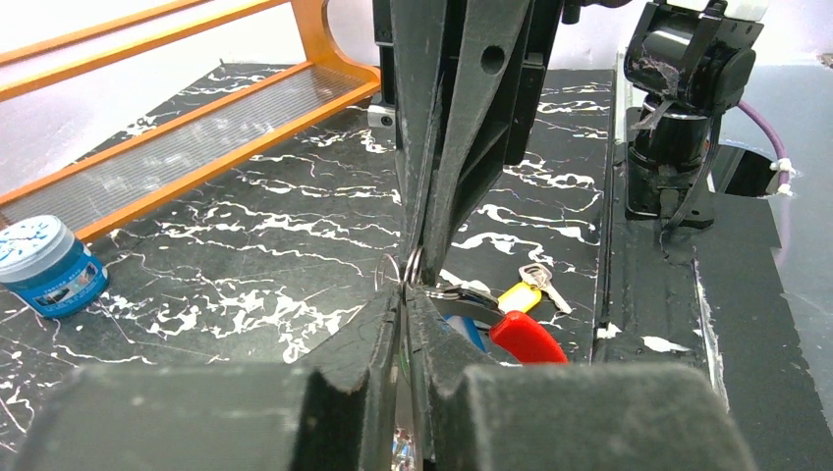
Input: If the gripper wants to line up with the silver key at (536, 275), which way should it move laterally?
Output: right
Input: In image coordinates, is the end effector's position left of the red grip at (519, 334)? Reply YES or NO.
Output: YES
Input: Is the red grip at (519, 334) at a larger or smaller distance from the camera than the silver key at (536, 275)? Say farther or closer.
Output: closer
